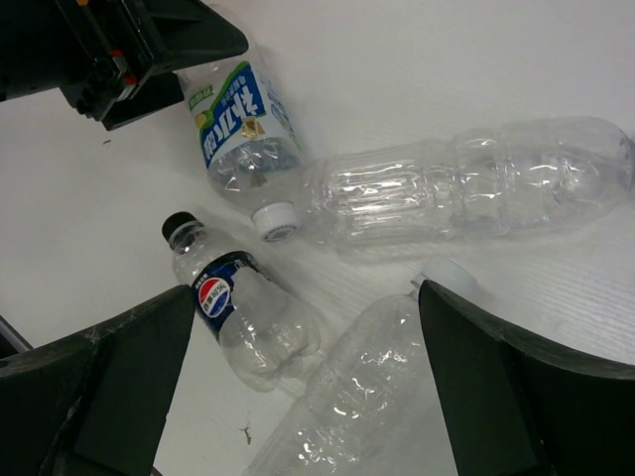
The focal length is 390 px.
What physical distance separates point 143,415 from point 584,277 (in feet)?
0.777

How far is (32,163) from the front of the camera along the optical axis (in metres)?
0.463

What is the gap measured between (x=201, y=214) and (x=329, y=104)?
0.475 ft

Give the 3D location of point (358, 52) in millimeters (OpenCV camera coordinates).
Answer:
(32, -152, 315)

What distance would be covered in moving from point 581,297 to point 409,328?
105mm

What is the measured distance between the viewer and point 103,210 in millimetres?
397

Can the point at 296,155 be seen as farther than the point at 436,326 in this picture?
Yes

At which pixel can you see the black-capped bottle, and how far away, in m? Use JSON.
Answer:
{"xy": [238, 317], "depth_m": 0.245}

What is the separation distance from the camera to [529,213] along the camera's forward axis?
0.680 feet

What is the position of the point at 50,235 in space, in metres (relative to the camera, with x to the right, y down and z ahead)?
(-0.294, -0.006, 0.424)

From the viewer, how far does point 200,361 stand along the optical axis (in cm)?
31.8

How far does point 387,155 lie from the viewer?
23.0 cm

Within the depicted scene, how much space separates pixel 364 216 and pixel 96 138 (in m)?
0.343

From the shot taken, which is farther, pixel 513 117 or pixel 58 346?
pixel 513 117

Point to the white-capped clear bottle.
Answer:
[357, 408]

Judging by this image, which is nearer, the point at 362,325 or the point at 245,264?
the point at 362,325

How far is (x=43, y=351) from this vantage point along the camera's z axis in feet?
0.281

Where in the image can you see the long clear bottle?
[466,193]

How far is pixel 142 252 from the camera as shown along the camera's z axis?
0.365 metres

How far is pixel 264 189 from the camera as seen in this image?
267 millimetres
